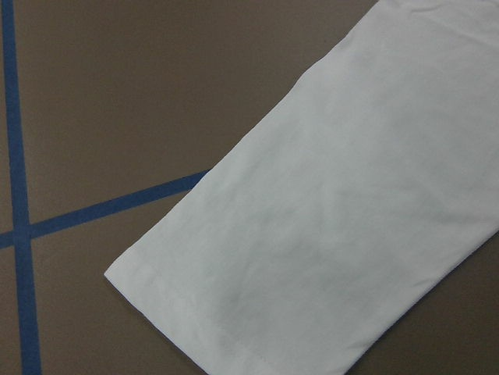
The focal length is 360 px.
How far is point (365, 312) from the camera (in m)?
0.194
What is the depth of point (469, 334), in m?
0.188
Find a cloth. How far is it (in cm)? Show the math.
Location: (359, 191)
Endpoints: (272, 109), (440, 278)
Apparent size = √((440 − 272)² + (278 − 109)²) = 238 px
Real size ≈ 14.7 cm
Depth = focal length × real size ÷ apparent size = 360 × 14.7 ÷ 238 = 22.2 cm
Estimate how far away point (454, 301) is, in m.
0.195
